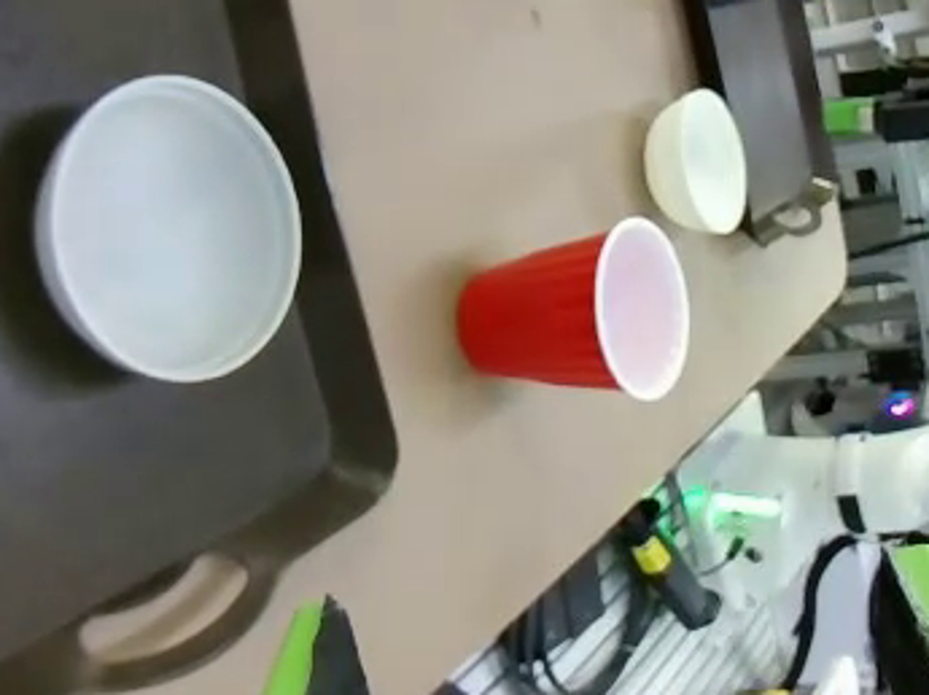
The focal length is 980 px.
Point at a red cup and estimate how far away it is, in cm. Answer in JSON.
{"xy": [588, 313], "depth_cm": 48.8}
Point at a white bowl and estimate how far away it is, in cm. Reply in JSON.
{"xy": [170, 233], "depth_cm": 37.0}
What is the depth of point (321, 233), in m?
0.443
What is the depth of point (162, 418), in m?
0.376
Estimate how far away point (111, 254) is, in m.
0.348
